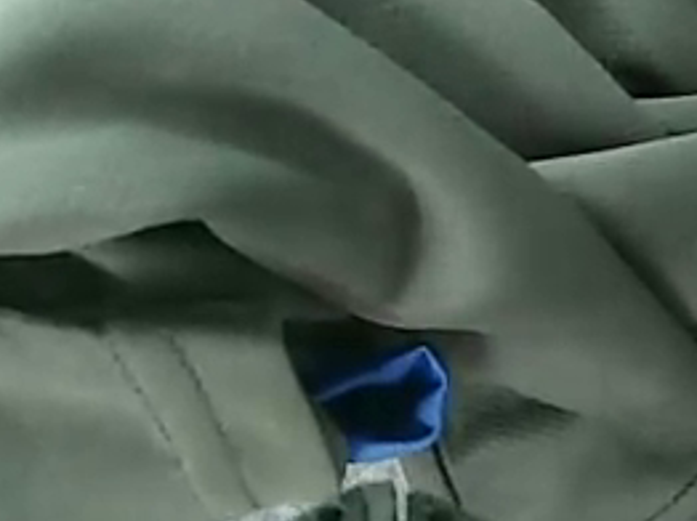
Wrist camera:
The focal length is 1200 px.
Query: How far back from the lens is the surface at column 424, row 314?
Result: Approximately 15.9 cm.
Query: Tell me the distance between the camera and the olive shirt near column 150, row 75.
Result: It's roughly 12.7 cm from the lens.
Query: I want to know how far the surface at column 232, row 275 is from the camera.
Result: The camera is 14.3 cm from the surface at column 232, row 275.
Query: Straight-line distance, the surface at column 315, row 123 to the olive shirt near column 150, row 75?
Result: 1.9 cm or so.
